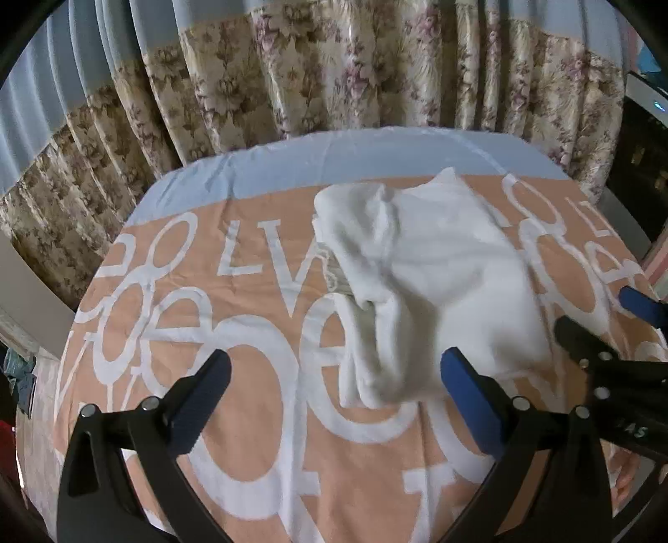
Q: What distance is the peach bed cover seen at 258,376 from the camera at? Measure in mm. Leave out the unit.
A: 211
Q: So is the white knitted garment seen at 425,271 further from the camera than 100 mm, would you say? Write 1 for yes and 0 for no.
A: 1
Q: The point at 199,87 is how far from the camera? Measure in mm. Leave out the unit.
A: 499
